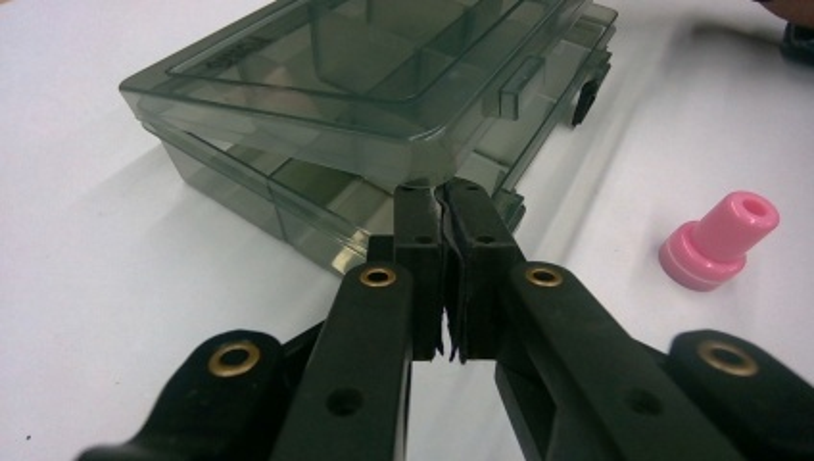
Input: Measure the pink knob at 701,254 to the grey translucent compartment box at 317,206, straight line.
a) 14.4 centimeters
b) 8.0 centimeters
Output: a
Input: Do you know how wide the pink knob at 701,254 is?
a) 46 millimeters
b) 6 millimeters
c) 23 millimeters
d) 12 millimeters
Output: c
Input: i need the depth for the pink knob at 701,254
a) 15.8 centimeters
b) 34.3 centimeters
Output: a
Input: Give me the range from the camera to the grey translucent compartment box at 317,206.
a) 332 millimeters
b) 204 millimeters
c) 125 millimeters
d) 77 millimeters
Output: c
